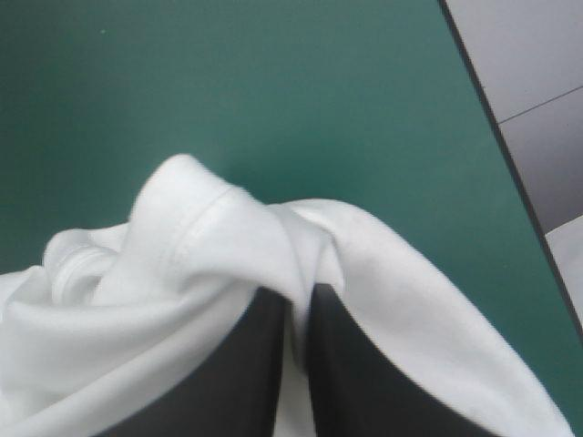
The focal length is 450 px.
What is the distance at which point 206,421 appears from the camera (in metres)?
0.062

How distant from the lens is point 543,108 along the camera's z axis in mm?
170

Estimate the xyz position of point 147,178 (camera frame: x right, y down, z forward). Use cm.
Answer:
(-5.3, -0.7, 16.6)

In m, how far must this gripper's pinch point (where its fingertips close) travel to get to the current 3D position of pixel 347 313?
0.026

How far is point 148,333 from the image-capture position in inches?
5.08

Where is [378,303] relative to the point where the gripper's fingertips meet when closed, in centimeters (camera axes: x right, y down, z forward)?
(2.7, 0.2, 2.2)

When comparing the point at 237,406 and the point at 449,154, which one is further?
the point at 449,154

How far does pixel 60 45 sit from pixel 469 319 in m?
0.168

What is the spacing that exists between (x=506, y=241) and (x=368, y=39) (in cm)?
8.8

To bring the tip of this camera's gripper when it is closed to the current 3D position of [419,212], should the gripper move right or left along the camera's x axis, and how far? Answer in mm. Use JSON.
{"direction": "right", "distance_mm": 44}

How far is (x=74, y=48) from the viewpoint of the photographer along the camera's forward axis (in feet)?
0.529

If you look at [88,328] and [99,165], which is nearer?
[88,328]

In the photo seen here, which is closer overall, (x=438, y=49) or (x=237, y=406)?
(x=237, y=406)

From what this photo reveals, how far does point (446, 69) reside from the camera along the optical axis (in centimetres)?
16.1

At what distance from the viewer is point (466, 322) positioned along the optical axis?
146 millimetres

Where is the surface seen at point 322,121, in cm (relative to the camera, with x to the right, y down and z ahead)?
(1.1, -2.7, 15.9)

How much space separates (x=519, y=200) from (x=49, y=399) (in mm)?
173

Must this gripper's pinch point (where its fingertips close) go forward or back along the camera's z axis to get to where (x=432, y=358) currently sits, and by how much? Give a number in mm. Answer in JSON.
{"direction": "forward", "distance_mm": 25}

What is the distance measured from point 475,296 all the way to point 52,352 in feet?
0.463

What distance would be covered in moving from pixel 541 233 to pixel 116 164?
0.508 ft

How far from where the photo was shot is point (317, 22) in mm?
159

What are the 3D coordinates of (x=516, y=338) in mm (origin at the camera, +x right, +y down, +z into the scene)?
(82, 51, 166)

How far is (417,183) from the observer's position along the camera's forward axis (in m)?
0.159

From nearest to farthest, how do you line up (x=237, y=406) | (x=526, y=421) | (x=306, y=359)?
(x=237, y=406)
(x=306, y=359)
(x=526, y=421)

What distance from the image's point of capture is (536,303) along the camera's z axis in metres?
0.165

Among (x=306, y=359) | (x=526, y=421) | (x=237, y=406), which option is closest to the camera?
(x=237, y=406)

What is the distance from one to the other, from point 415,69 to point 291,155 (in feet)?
0.172
